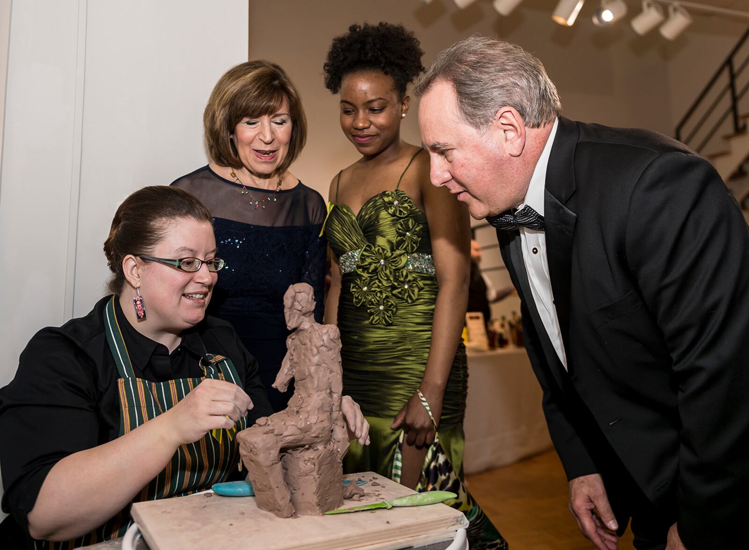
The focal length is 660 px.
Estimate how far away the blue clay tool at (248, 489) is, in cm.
137.3
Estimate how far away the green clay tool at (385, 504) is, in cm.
130.3
